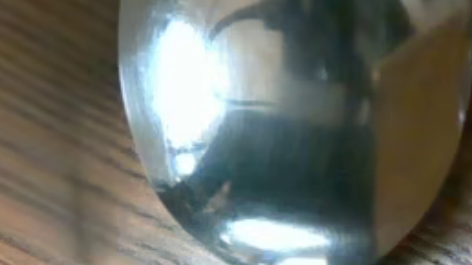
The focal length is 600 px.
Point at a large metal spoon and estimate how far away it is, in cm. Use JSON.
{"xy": [297, 4], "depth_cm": 6.9}
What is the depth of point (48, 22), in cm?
8.9
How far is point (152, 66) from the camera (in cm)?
7.7
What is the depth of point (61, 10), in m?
0.088
